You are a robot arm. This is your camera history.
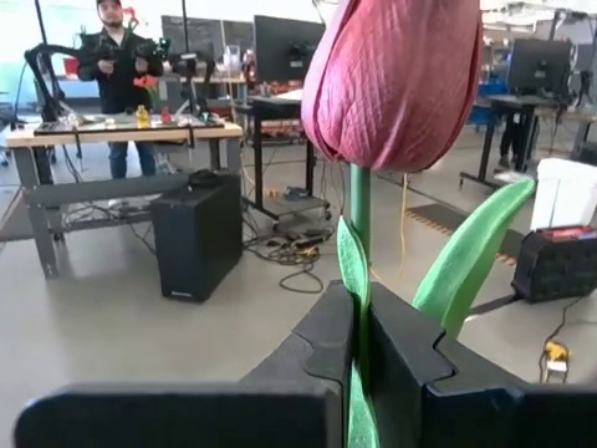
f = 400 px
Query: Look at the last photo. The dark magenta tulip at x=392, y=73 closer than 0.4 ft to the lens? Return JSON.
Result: {"value": true}
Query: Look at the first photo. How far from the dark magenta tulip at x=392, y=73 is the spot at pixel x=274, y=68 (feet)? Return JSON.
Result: {"value_ft": 9.7}
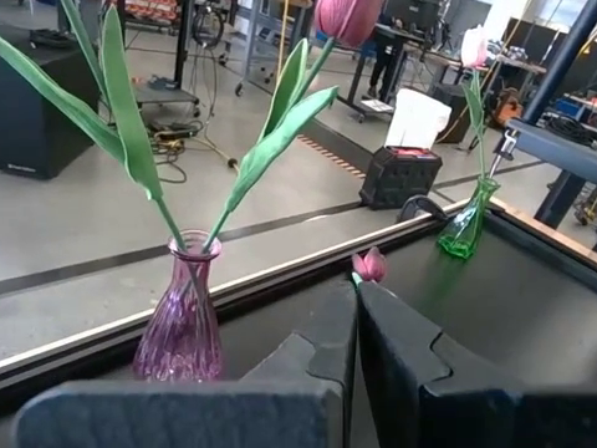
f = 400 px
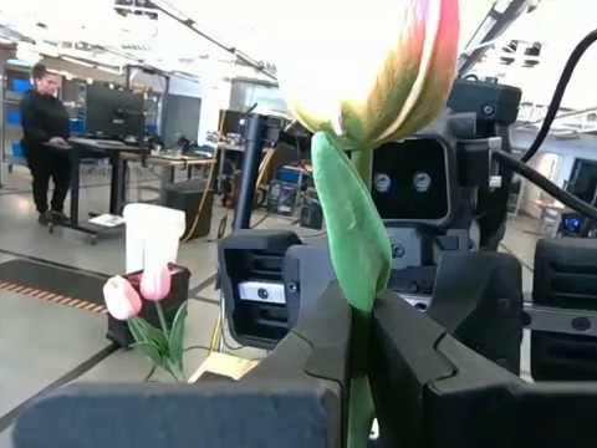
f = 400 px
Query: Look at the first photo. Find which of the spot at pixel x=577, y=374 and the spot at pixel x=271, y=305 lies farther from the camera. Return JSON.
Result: {"value": "spot at pixel x=271, y=305"}
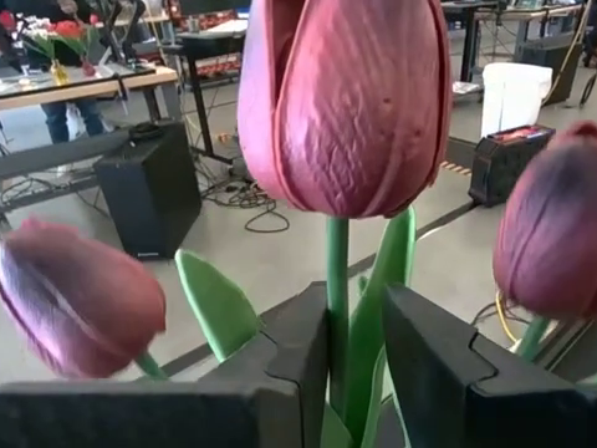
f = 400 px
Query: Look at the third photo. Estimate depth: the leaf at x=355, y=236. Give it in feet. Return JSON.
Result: {"value_ft": 0.3}
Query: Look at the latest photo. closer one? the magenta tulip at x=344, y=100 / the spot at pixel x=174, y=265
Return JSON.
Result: {"value": "magenta tulip at x=344, y=100"}
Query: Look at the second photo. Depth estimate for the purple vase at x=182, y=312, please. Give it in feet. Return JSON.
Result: {"value_ft": 0.9}
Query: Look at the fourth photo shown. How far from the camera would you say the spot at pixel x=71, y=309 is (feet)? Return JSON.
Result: {"value_ft": 0.4}
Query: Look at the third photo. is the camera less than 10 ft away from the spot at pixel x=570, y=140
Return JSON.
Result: {"value": false}
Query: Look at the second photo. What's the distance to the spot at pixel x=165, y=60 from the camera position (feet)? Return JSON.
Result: {"value_ft": 13.4}
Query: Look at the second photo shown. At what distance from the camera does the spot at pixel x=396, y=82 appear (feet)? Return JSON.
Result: {"value_ft": 15.0}
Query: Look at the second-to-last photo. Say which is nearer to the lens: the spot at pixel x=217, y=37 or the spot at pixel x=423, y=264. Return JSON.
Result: {"value": "spot at pixel x=423, y=264"}
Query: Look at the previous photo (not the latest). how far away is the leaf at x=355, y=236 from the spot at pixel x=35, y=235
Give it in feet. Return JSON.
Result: {"value_ft": 14.9}
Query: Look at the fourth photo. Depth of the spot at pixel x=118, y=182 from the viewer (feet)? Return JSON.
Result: {"value_ft": 6.3}
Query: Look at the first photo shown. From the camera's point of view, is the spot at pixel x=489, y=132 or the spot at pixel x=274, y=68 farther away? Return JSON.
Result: {"value": "spot at pixel x=489, y=132"}
